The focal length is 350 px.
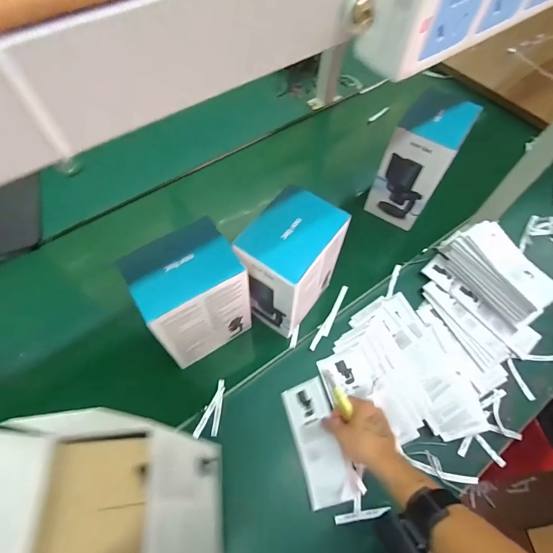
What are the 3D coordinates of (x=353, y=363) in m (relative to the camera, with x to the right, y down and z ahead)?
(0.140, 0.157, 0.635)

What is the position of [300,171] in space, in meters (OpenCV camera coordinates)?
(0.090, -0.388, 1.301)

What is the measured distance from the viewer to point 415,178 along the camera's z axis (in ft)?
2.251

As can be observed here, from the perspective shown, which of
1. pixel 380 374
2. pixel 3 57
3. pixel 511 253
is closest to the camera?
pixel 3 57

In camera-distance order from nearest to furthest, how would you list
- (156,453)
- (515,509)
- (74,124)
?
(74,124), (156,453), (515,509)

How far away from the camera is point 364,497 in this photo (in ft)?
1.826

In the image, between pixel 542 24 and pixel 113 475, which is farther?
pixel 542 24

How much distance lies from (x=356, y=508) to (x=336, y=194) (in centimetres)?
111.4

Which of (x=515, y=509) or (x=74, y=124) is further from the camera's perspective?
(x=515, y=509)

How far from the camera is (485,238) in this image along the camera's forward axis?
2.287ft

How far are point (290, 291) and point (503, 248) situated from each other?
1.550 ft

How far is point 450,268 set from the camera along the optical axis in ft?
2.435

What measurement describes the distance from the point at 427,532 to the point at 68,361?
0.638 meters

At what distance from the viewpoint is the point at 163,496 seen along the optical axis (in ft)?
1.145

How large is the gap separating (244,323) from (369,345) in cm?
23.2

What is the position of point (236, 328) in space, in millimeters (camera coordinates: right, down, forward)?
(-73, 94, 641)

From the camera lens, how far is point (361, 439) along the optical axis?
1.597 ft

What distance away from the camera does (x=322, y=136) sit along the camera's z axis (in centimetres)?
122.0

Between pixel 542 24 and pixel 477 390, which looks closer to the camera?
pixel 477 390

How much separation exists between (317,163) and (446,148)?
71.7 cm

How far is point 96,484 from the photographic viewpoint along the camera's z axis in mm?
360

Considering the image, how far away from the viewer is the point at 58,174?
848 mm

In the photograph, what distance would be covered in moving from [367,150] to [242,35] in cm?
127.7
